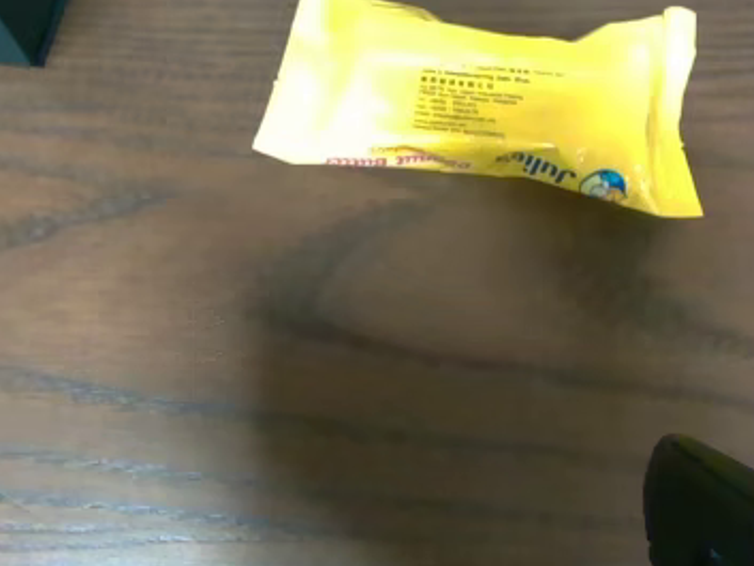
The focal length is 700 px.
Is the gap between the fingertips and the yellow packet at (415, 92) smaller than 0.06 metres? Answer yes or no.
no
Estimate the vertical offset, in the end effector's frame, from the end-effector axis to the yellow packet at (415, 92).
up by 0.026 metres
